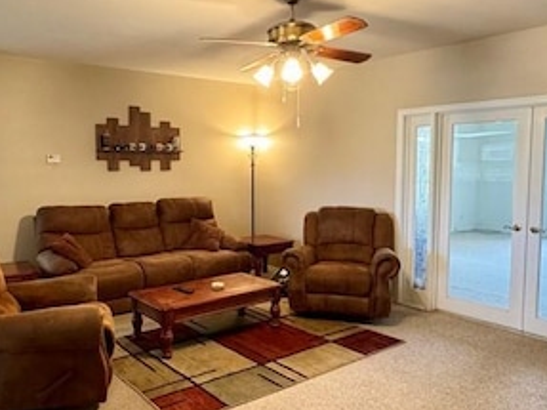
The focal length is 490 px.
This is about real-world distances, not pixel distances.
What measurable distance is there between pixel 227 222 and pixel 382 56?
9.50 ft

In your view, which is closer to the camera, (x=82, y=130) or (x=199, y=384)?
(x=199, y=384)

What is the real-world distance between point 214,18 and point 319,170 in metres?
2.68

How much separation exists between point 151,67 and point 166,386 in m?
3.67

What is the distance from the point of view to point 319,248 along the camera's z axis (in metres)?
5.29

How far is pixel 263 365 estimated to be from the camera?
3.61 m

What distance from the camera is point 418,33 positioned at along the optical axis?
4.27 metres

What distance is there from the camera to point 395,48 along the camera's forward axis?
484cm

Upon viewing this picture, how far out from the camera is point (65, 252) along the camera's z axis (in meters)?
4.55

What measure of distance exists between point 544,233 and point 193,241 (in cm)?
350

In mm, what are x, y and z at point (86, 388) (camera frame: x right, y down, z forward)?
(-1093, 1058, 2772)

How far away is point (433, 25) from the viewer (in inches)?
159

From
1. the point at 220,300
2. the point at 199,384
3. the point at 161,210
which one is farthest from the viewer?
the point at 161,210

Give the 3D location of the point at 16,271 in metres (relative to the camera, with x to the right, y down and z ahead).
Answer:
(-2.45, 0.63, 4.47)

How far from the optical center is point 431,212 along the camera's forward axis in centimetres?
502

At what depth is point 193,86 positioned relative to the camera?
20.1 ft

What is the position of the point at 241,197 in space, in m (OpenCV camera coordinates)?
(-0.48, -0.11, 6.74)

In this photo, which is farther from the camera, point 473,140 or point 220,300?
point 473,140

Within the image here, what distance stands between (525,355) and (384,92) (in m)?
2.79

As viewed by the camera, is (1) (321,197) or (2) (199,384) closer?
(2) (199,384)

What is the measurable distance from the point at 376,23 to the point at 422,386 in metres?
2.70

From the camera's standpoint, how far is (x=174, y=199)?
5811 millimetres

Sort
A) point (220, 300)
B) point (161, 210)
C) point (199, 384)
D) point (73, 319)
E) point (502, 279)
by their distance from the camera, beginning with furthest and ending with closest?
1. point (161, 210)
2. point (502, 279)
3. point (220, 300)
4. point (199, 384)
5. point (73, 319)
